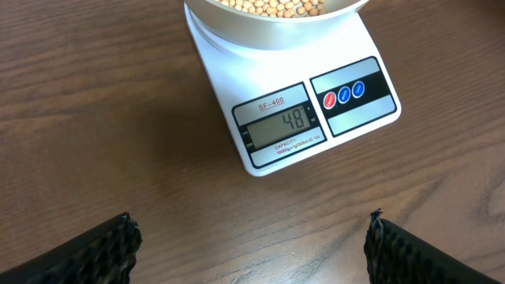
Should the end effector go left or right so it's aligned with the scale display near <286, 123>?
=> right
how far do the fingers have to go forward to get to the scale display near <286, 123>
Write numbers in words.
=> thirteen centimetres
